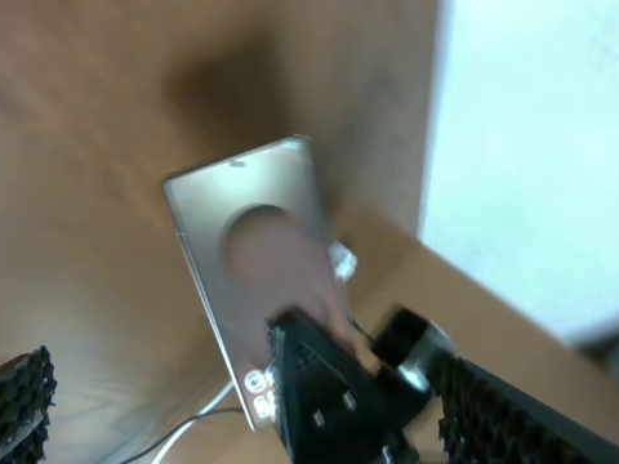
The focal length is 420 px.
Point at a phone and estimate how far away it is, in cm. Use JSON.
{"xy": [244, 200], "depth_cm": 21.3}
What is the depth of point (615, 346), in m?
0.819
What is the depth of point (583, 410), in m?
0.796
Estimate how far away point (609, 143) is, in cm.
41.0
